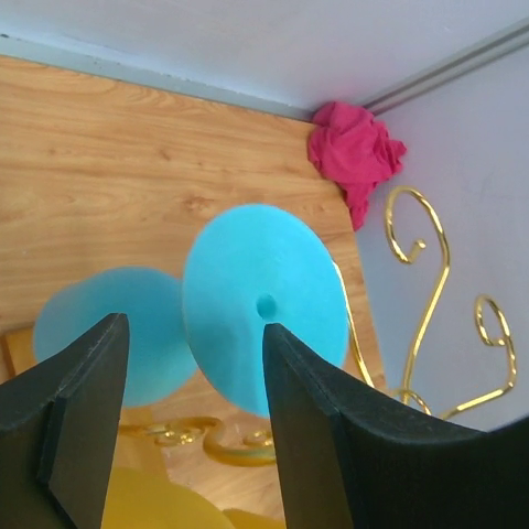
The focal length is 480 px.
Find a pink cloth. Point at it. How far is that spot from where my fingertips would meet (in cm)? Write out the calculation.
Where the fingertips would meet: at (193, 328), depth ≈ 14.9 cm
Pink cloth: at (354, 154), depth ≈ 78.9 cm
Forward = object depth - fingertip depth = 78.9 - 14.9 = 64.0 cm
Right of the fingertips ≈ 26.4 cm
Down from the fingertips ≈ -20.9 cm
Distance = sqrt(forward^2 + right^2 + down^2) = sqrt(64.0^2 + 26.4^2 + (-20.9)^2) = 72.3 cm
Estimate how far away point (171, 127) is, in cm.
60.3
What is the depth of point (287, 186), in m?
0.739
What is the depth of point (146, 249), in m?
0.543
